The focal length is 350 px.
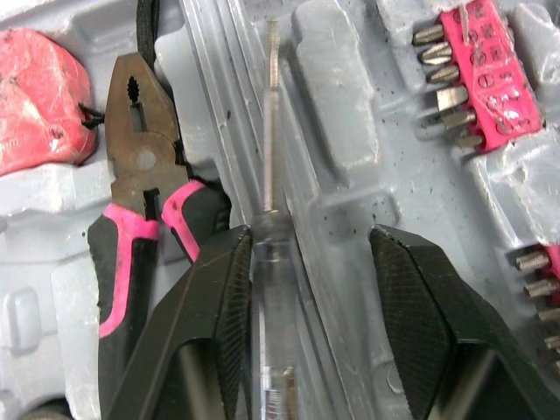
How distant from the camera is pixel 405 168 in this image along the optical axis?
0.110m

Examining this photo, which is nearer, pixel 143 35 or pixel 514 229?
pixel 514 229

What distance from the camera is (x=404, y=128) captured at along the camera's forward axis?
0.367ft

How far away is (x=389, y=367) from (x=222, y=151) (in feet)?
0.280

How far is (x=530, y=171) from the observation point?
0.329ft

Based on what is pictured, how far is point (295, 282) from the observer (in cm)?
9.8

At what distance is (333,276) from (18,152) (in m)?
0.122

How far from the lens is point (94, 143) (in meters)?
0.134

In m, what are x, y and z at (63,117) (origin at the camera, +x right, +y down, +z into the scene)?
(-0.079, -0.033, 0.125)

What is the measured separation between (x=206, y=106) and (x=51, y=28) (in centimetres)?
7.4

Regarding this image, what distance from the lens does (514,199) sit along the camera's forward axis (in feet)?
0.328

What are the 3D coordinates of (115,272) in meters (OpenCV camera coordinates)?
(-0.054, 0.021, 0.112)

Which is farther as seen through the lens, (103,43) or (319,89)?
(103,43)

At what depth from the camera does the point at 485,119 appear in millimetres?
104

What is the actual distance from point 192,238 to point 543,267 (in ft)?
0.345

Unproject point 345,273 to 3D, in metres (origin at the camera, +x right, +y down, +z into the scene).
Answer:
(0.020, 0.020, 0.107)

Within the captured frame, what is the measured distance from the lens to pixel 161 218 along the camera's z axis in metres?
0.121

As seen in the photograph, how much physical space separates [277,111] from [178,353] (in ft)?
0.268

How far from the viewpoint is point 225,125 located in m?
0.118
